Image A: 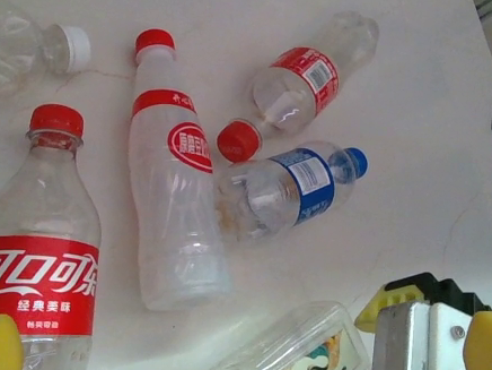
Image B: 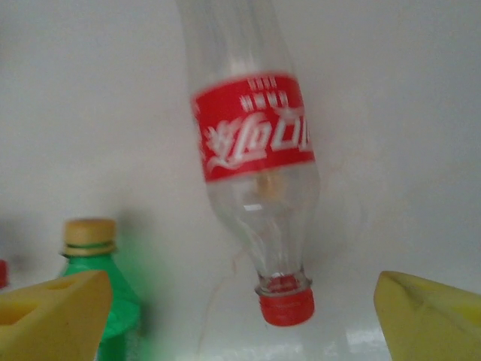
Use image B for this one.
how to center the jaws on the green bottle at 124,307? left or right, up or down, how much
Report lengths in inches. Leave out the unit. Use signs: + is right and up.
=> -2.8, -3.1
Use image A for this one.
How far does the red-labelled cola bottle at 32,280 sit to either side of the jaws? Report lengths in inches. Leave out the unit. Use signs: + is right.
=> -3.8
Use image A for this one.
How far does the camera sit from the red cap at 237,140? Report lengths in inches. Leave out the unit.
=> 13.1
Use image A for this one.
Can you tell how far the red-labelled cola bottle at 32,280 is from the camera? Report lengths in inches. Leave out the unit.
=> 8.2
